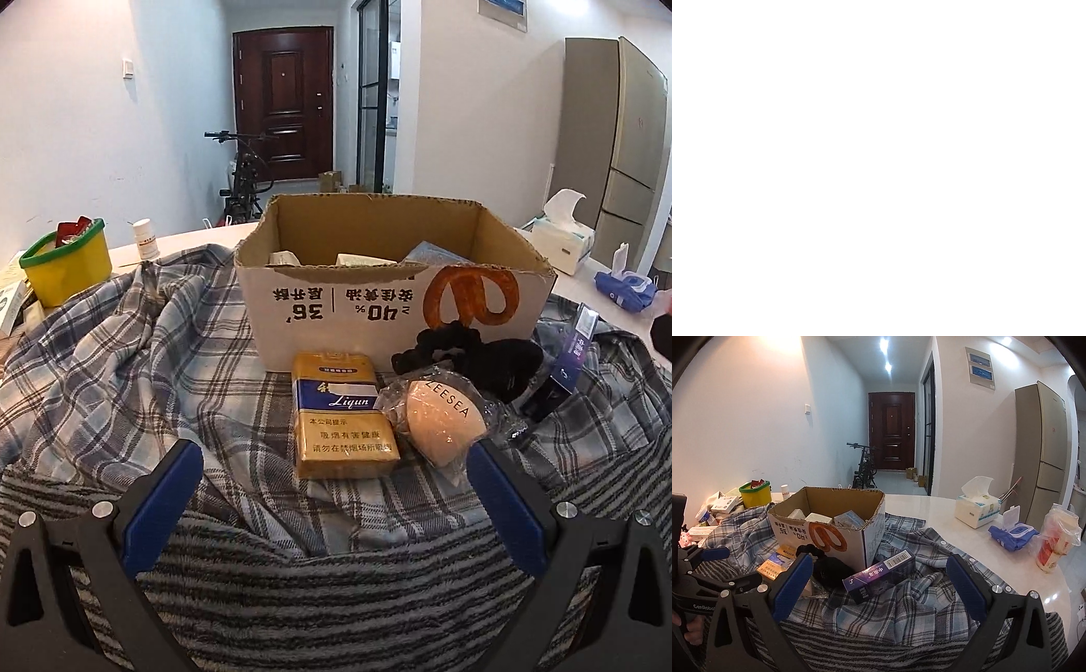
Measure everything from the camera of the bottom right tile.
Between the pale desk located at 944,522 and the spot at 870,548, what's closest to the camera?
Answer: spot at 870,548
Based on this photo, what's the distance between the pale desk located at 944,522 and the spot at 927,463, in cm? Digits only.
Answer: 256
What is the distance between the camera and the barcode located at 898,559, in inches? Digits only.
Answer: 8
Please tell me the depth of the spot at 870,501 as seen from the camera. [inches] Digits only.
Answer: 13
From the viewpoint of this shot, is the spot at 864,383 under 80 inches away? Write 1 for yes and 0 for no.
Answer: 0
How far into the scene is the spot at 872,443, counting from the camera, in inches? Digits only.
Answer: 155
